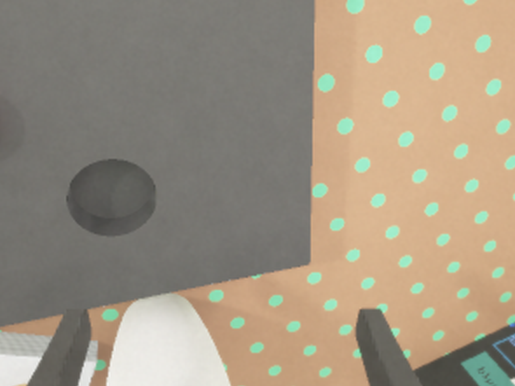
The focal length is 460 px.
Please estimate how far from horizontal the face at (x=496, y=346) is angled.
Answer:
90 deg
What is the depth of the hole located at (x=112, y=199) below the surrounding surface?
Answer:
0.5 inches
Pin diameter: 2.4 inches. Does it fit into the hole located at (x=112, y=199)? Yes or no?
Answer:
no
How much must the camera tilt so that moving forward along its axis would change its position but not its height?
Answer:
56 deg
